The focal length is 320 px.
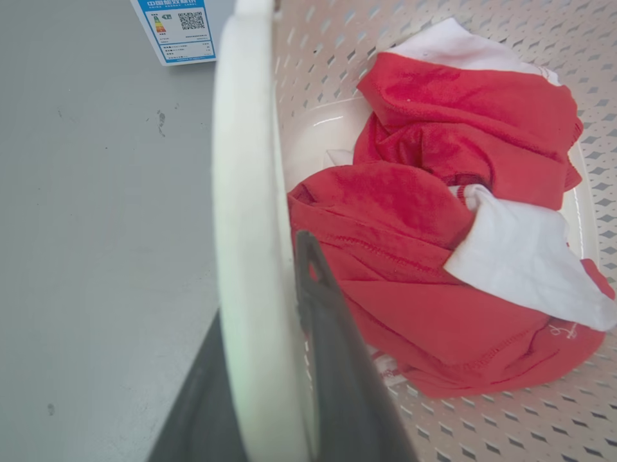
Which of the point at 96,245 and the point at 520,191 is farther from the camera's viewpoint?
the point at 96,245

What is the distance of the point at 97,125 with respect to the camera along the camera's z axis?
44.2cm

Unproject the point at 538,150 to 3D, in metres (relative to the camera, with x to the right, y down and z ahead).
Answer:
(0.146, -0.051, 0.202)

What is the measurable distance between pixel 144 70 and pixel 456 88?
1.502 ft

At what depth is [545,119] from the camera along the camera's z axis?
0.666 feet

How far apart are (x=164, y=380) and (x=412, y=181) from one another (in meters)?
0.395

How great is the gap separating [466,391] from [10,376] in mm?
531

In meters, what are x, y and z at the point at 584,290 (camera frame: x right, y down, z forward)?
(0.177, 0.039, 0.205)

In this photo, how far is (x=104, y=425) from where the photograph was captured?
38.6cm

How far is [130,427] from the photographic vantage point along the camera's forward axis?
389 millimetres

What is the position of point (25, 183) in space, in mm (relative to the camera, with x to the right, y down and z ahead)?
(-408, -68, 420)

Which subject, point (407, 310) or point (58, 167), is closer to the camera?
point (407, 310)

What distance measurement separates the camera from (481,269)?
19.0 centimetres

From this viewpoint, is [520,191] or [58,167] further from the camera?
[58,167]

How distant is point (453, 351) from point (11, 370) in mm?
527

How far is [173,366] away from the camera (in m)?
0.406

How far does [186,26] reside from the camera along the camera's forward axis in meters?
0.367

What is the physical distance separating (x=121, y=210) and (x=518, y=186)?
1.494 ft

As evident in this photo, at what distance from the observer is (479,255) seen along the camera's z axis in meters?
0.188

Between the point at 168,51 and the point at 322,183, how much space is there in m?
0.347

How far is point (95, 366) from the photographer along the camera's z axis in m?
0.395
